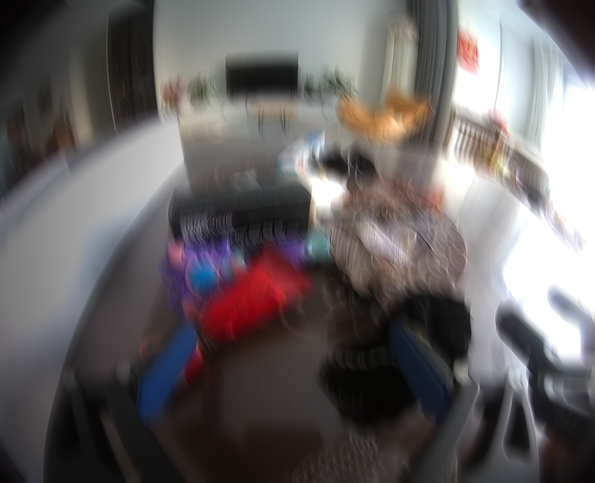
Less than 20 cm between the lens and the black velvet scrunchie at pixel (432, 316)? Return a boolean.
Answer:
True
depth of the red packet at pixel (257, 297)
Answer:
Roughly 15 cm from the viewpoint.
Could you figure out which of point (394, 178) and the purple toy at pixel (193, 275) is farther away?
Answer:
Point (394, 178), I'd say.
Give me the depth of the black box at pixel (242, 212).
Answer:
It's roughly 18 cm from the lens.
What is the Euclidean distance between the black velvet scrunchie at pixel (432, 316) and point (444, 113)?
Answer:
It's about 290 cm.
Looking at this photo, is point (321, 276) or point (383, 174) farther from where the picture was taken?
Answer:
Looks like point (383, 174).
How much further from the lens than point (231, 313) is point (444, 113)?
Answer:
166 cm behind.
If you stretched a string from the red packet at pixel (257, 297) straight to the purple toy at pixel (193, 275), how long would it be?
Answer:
About 5 cm.
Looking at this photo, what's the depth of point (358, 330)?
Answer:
Somewhere near 17 cm.
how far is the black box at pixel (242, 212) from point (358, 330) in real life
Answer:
Just about 13 cm.
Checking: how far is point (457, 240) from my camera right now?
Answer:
26 cm, roughly.
